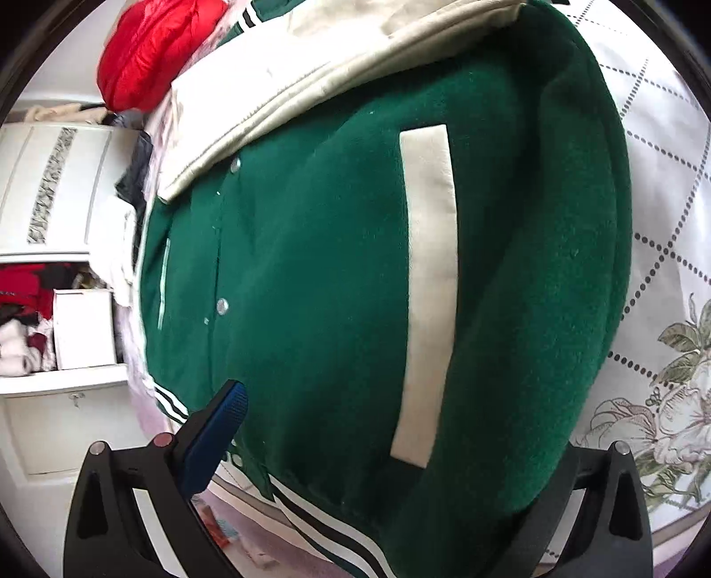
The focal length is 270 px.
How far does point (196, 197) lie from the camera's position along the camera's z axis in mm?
255

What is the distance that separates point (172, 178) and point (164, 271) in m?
0.13

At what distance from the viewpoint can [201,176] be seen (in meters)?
0.25

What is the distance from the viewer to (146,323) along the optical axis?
0.36 metres

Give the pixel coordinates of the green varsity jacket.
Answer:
(333, 266)

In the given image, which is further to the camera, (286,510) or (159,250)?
(159,250)

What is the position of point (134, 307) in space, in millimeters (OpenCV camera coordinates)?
(-593, 18, 544)

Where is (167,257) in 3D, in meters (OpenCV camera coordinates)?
(-0.268, -0.061, 0.312)

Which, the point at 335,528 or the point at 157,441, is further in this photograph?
the point at 335,528

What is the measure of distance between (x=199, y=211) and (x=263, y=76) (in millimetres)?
158

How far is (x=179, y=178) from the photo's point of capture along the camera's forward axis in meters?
0.25

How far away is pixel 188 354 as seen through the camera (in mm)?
273

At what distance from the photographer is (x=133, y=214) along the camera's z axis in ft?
1.70

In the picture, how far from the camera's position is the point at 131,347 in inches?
23.67

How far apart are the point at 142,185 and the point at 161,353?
0.58m

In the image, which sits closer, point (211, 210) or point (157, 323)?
point (211, 210)

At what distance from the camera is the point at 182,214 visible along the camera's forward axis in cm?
28.7

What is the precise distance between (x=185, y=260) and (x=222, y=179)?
0.360 ft
